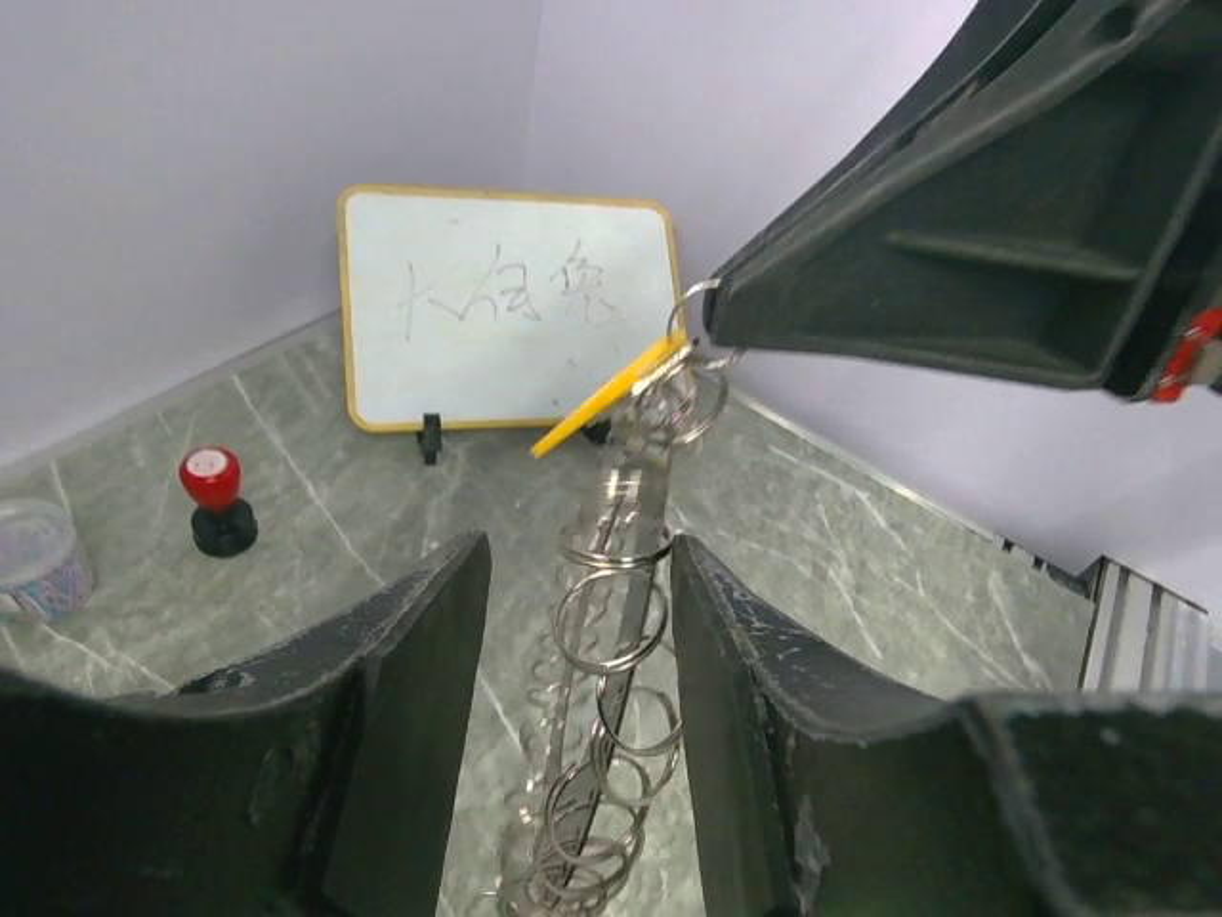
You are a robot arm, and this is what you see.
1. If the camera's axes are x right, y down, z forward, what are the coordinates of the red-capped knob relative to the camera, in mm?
[-254, 6, 474]
